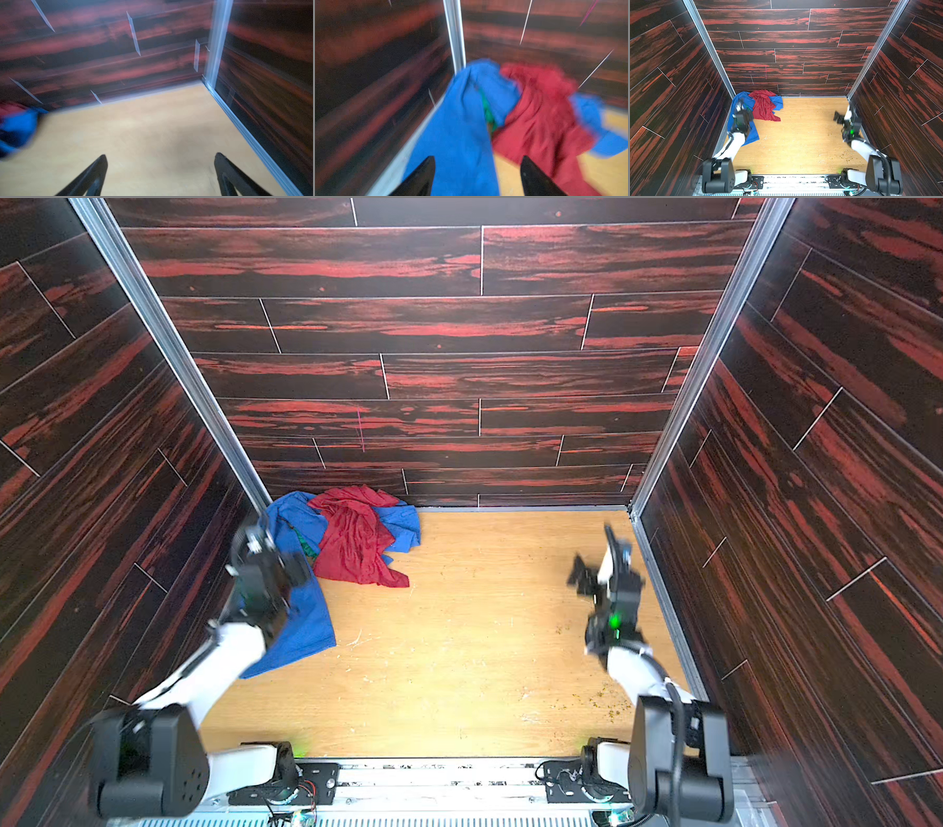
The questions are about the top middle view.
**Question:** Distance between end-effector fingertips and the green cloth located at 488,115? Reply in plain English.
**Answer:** Right now, the green cloth located at 488,115 is 0.229 m from the gripper tips.

